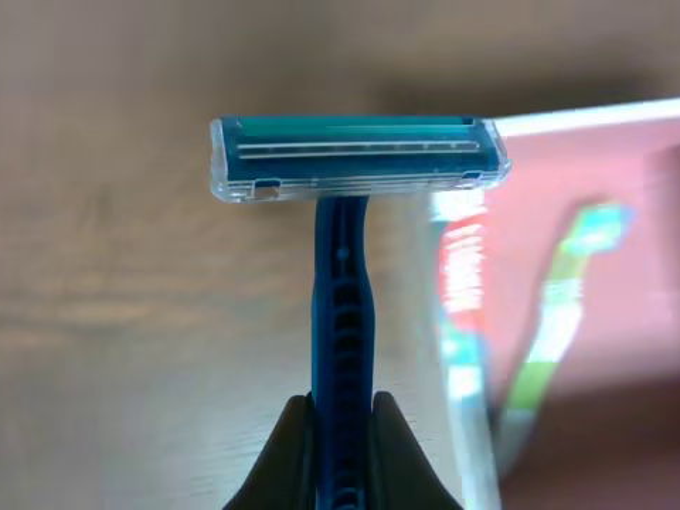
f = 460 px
please estimate depth for the spot at <536, 244>
Measure in m.
0.295 m
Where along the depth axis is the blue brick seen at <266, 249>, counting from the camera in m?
No blue brick in view, so I can't say.
Does the photo show a blue razor? Reply YES or NO.
YES
What depth would a depth sensor at the camera report for the spot at <513, 55> in m?
0.307 m
